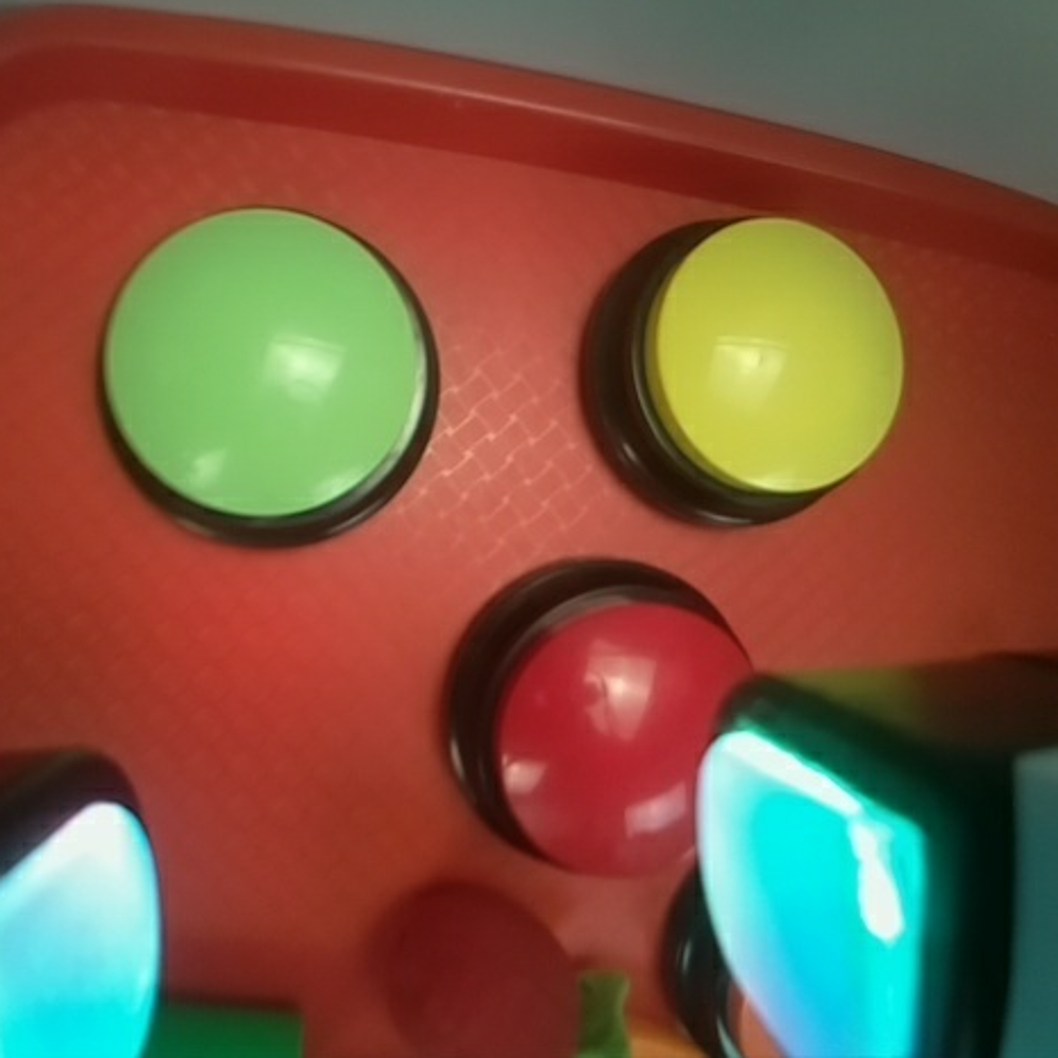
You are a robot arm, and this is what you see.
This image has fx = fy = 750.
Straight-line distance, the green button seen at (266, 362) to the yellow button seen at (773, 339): 12.2cm.
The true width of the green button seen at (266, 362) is 7.2cm.
